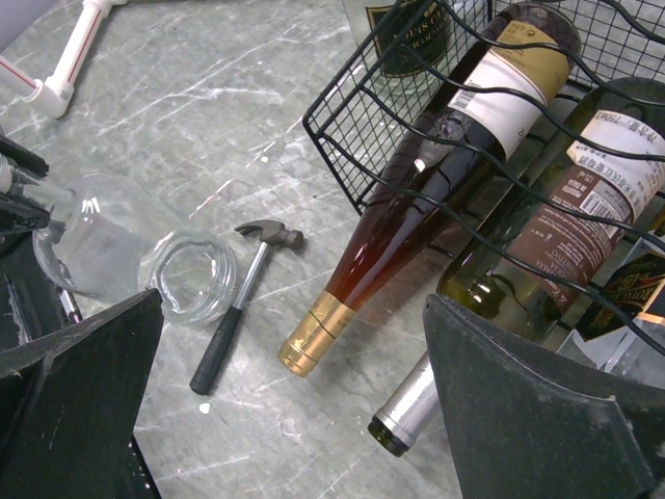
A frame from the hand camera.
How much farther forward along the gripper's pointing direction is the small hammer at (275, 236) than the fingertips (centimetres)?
19.0
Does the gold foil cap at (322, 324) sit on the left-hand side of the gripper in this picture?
No
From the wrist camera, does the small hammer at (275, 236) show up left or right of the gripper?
left
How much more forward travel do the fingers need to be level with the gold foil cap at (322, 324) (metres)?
0.087
